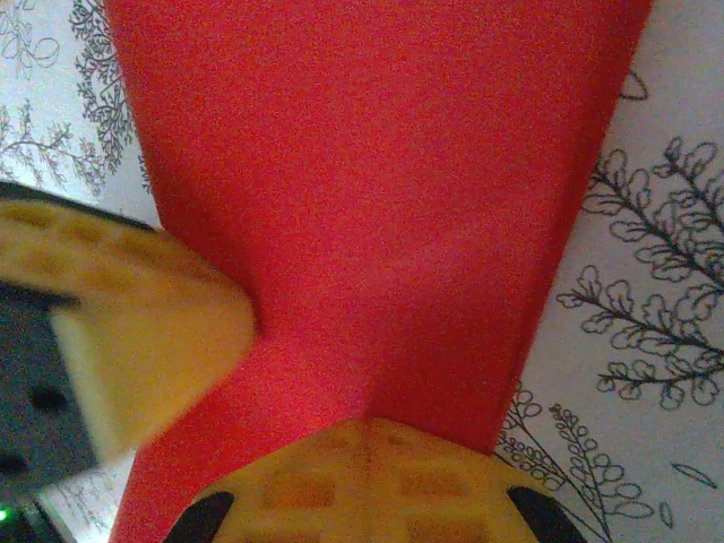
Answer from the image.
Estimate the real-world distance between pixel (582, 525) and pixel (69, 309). Approximately 91 millimetres.
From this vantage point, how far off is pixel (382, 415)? Approximately 89 millimetres.
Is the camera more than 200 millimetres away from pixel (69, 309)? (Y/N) N.
